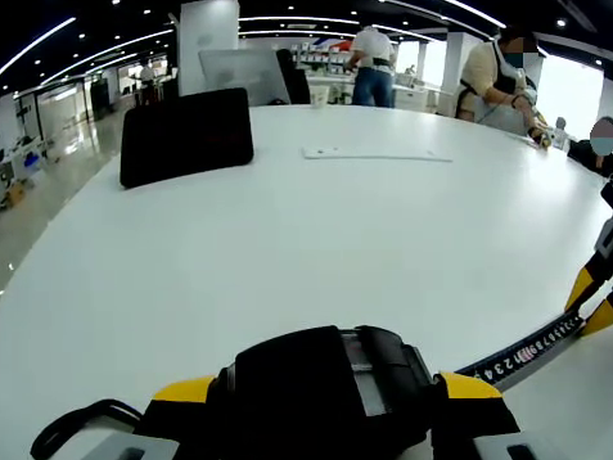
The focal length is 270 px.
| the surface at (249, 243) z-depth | 26.0 centimeters |
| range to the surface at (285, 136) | 57.2 centimeters |
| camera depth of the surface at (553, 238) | 28.0 centimeters |
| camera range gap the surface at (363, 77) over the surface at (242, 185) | 201.5 centimeters |
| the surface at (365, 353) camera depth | 7.2 centimeters |
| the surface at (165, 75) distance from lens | 425.5 centimeters |
